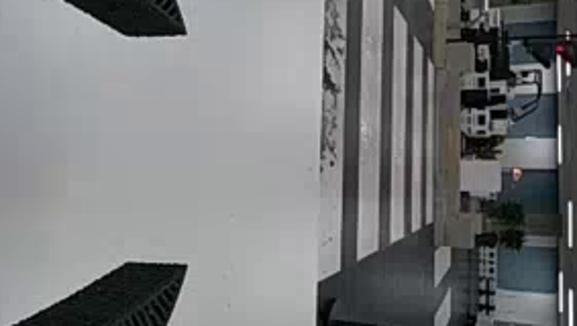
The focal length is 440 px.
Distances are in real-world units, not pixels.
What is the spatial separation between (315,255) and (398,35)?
3.996 meters

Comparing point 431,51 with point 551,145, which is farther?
point 551,145

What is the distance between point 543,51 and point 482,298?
9.658m

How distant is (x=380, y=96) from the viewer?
3633 millimetres

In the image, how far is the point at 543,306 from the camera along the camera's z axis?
12.188 meters

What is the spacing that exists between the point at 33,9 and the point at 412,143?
485.1cm

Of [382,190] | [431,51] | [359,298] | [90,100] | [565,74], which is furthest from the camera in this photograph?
[565,74]

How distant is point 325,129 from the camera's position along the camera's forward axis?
2.590m

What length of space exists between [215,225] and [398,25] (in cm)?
421.1

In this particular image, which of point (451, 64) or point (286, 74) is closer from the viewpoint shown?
point (286, 74)

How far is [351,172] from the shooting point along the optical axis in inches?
118.87

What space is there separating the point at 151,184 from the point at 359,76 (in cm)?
292.8

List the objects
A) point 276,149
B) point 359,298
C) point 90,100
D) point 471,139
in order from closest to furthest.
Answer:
point 90,100
point 276,149
point 359,298
point 471,139

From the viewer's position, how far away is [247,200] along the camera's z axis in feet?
1.568

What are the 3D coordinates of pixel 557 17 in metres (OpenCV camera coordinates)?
(7.410, -4.029, 11.228)

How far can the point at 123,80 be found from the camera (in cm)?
33.3

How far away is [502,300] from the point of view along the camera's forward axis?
1276.0 cm

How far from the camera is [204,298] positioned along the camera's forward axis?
1.364 feet

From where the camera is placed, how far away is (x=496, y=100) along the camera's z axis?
348.28 inches

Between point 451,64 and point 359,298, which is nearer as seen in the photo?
point 359,298

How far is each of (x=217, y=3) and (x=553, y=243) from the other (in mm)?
14420

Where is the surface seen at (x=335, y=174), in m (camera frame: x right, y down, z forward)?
(0.295, 0.068, 2.732)

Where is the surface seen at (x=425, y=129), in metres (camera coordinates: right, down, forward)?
(1.745, -0.429, 5.482)
